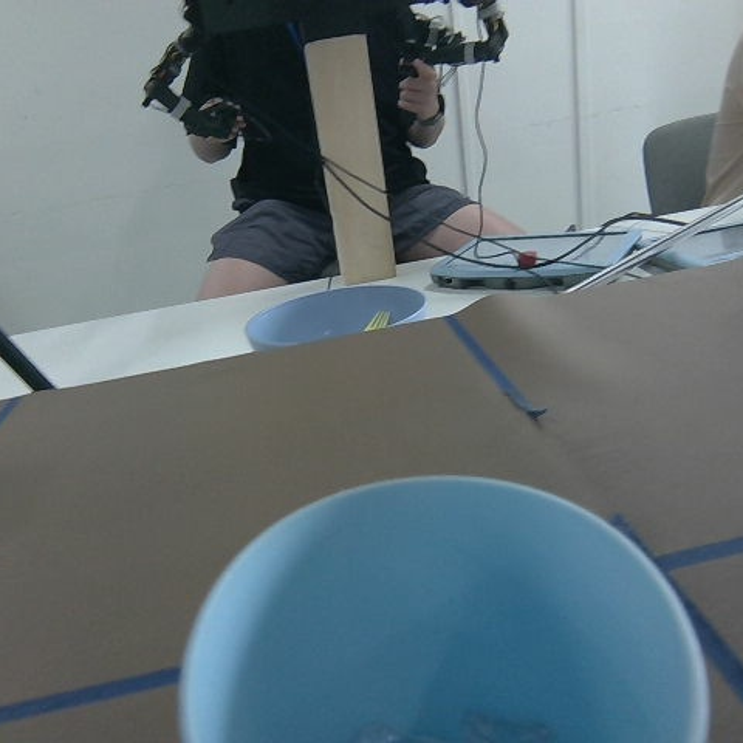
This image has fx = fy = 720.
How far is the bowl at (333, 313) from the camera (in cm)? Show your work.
Physical size: about 19.5 cm
Opposite edges: (247, 330), (423, 295)
Apparent size = sqrt((423 - 247)^2 + (330 - 295)^2) = 179 px
Depth = focal length * physical size / apparent size = 720 * 19.5 / 179 = 78.4 cm
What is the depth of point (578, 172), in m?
2.595
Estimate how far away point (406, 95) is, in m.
1.469
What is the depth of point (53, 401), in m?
0.609
